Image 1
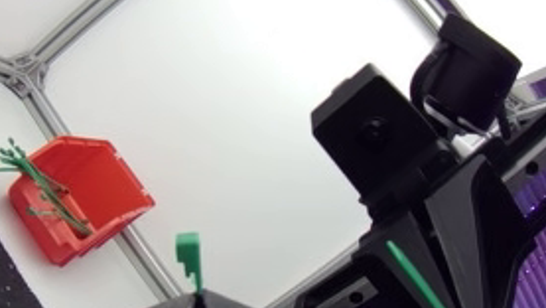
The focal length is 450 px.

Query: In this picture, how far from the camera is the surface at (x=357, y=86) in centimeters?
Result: roughly 19.8 cm
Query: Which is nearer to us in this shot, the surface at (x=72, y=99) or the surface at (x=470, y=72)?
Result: the surface at (x=470, y=72)
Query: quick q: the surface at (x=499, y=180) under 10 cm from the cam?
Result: no
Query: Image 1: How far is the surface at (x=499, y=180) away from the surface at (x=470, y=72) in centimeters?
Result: roughly 9.6 cm
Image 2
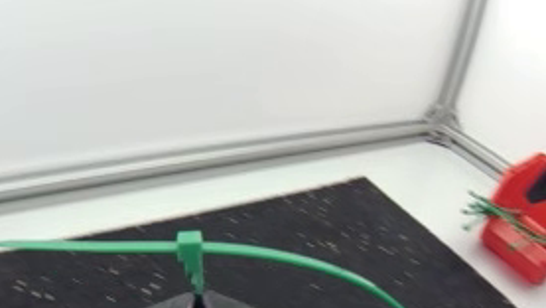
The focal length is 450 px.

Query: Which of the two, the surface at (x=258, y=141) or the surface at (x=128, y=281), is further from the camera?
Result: the surface at (x=258, y=141)
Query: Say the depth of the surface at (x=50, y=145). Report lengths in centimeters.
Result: roughly 51.7 cm
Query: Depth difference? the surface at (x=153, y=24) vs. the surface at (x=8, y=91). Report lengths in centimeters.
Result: roughly 7.3 cm
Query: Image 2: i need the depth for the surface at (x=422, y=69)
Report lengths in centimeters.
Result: roughly 90.9 cm
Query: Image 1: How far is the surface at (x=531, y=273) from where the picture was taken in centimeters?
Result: roughly 243.6 cm
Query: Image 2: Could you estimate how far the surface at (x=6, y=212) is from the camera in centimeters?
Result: roughly 46.7 cm
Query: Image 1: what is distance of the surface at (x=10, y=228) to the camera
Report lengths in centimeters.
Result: roughly 51.3 cm
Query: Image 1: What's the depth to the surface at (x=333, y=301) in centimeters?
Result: roughly 20.7 cm
